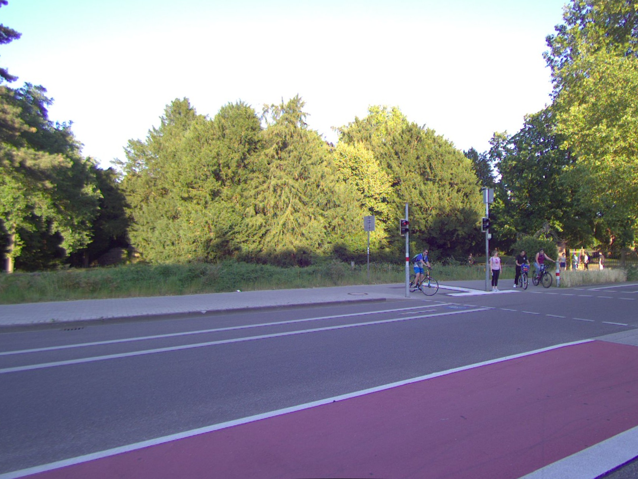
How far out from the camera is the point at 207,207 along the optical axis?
109 ft

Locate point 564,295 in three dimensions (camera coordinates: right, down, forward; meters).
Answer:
(8.45, 1.87, 13.06)

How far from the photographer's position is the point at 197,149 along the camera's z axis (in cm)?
3505

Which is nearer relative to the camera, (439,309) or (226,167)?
(439,309)

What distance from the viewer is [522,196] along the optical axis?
4636 centimetres

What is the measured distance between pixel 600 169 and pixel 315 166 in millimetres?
21504

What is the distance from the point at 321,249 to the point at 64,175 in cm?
2382

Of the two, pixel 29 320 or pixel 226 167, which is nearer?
pixel 29 320

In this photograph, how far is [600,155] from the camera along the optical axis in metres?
24.7

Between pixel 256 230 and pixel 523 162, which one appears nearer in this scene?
pixel 256 230

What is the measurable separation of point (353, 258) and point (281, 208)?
25.9ft

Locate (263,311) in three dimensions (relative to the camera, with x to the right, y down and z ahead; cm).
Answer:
(-153, 191, 1096)

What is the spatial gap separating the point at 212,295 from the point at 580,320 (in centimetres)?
1088

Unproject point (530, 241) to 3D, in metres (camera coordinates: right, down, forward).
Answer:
(19.60, 0.16, 35.34)

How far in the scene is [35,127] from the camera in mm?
34013

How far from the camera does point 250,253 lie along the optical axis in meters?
34.9

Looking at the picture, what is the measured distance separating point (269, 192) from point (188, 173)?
698 cm

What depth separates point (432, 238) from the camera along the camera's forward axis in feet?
133

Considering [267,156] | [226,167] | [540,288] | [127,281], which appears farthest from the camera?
[267,156]

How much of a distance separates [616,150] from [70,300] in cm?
3372

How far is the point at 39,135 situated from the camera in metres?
36.1

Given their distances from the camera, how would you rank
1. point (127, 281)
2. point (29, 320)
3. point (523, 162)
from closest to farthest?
point (29, 320) < point (127, 281) < point (523, 162)

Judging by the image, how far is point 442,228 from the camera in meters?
37.8
